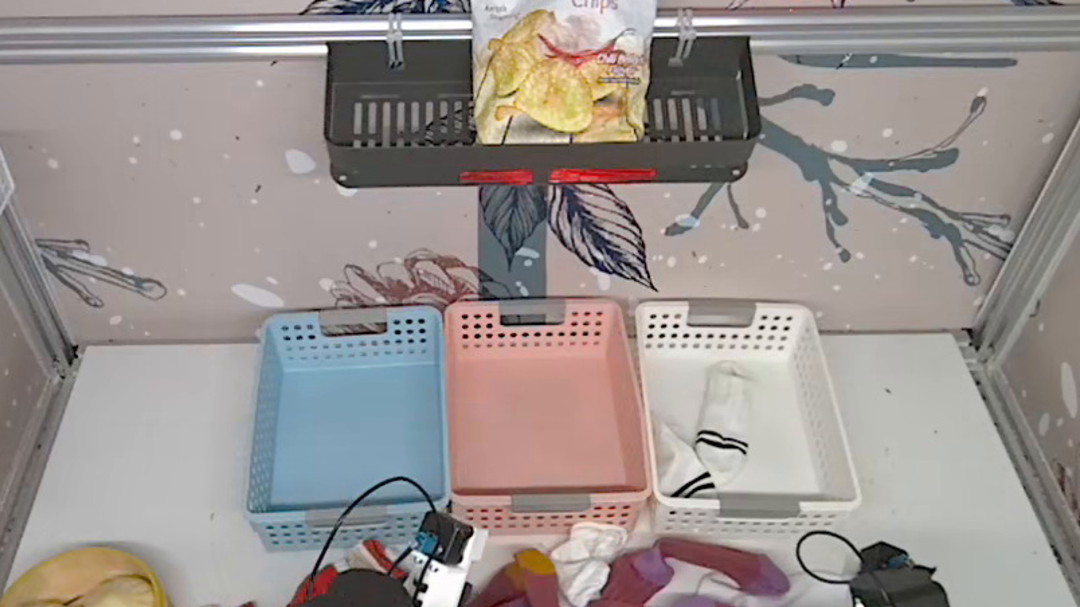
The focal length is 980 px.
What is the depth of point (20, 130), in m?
1.062
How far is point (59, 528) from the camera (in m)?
1.075
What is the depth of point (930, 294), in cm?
122.9
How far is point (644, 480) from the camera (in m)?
0.996
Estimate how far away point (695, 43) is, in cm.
92.8
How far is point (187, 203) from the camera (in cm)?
111.5
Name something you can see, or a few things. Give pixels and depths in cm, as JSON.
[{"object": "white sock two black stripes", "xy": [724, 437], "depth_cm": 110.2}, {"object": "white plastic basket", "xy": [744, 410], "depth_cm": 114.5}, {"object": "crumpled white sock", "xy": [590, 551], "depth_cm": 101.3}, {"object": "pink plastic basket", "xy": [547, 399], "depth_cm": 117.6}]
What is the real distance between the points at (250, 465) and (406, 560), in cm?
38.3
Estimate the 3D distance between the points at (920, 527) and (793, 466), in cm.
14.5
